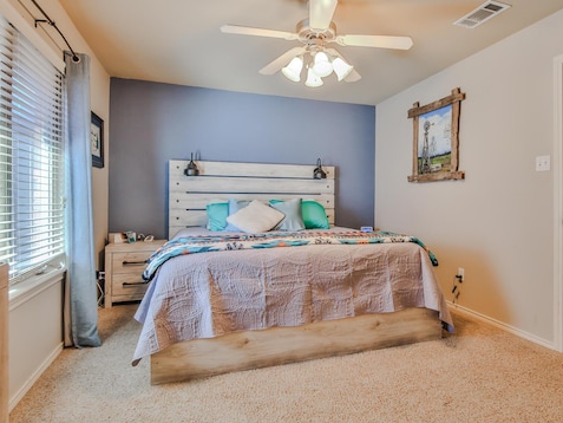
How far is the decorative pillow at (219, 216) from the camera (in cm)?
363.1
